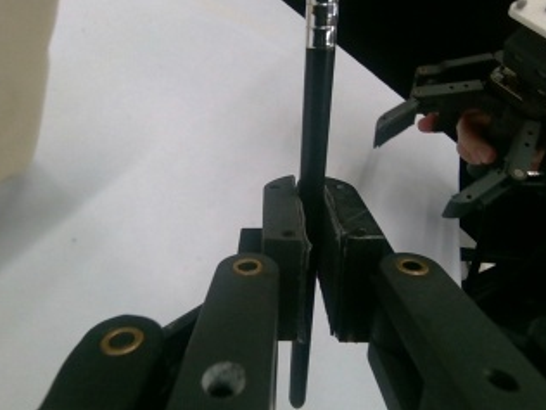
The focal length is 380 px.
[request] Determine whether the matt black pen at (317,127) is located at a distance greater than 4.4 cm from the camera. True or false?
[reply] True.
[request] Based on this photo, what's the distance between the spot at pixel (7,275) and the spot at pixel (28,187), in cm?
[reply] Roughly 4.6 cm.
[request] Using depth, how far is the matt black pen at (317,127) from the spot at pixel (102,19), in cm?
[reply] Roughly 26.2 cm.
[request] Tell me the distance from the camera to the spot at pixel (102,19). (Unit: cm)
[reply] Roughly 27.8 cm.
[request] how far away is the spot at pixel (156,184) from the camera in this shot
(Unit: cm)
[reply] Roughly 22.3 cm.
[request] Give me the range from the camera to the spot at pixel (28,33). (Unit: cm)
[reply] Roughly 11.8 cm.
